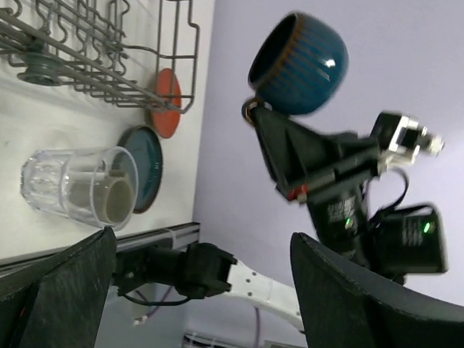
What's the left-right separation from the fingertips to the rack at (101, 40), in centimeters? left by 13.6
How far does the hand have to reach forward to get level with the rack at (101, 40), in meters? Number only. 0.321
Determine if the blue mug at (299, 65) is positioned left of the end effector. No
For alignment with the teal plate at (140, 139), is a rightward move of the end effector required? No
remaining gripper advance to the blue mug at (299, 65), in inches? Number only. 7.0
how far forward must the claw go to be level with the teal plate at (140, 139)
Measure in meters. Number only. 0.329
